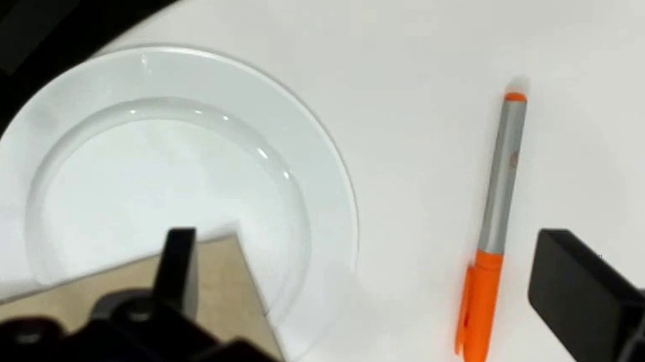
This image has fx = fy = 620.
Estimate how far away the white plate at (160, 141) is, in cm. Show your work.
Real size ≈ 17.4 cm
Edge pixels: (1, 139), (357, 235)
Apparent size = √((357 − 1)² + (235 − 139)²) = 369 px
Depth = focal length × real size ÷ apparent size = 620 × 17.4 ÷ 369 = 29.2 cm
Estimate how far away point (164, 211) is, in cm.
29.6
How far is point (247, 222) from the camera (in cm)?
29.4
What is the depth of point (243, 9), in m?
0.273
